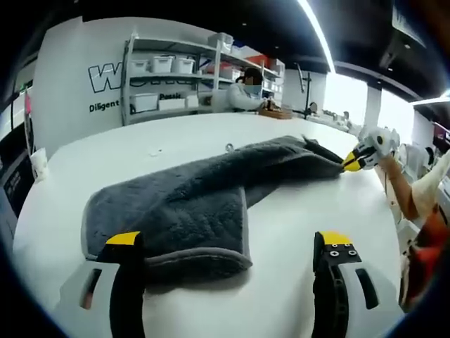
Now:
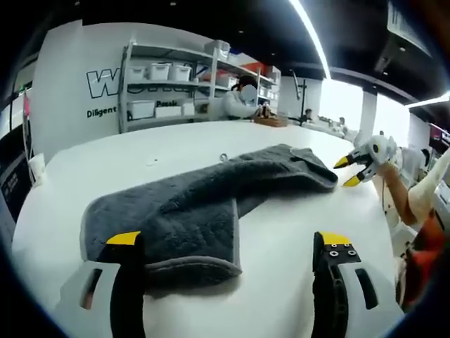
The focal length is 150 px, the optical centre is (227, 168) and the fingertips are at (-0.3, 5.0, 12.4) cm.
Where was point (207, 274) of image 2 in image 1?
[216, 267]
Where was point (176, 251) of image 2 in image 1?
[181, 243]
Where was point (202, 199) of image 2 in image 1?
[209, 187]
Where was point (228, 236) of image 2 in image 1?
[237, 226]
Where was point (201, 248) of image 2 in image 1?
[209, 239]
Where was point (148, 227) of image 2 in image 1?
[151, 218]
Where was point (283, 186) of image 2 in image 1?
[291, 175]
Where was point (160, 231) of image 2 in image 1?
[165, 221]
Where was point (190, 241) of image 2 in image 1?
[197, 232]
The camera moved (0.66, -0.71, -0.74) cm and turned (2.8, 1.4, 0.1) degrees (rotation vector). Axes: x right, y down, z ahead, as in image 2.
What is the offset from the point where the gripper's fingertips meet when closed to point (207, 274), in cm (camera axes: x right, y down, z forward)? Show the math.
Same point in image 1: (216, 267)
Lens distortion: too large to triangulate
Estimated depth ≈ 11.1 cm
Right of the camera ≈ -1.9 cm
Down from the camera ≈ 9.7 cm
Offset = (right, down, depth) - fingertips = (-1.9, 9.7, 11.1) - (-0.3, 5.0, 12.4) = (-1.6, 4.7, -1.3) cm
Between the fingers? no
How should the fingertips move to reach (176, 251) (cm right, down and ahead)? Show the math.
Same point in image 1: (181, 243)
Lens distortion: too large to triangulate
Estimated depth ≈ 13.6 cm
Right of the camera ≈ -5.6 cm
Down from the camera ≈ 8.9 cm
Offset = (right, down, depth) - fingertips = (-5.6, 8.9, 13.6) - (-0.3, 5.0, 12.4) = (-5.3, 3.9, 1.2) cm
Between the fingers? no
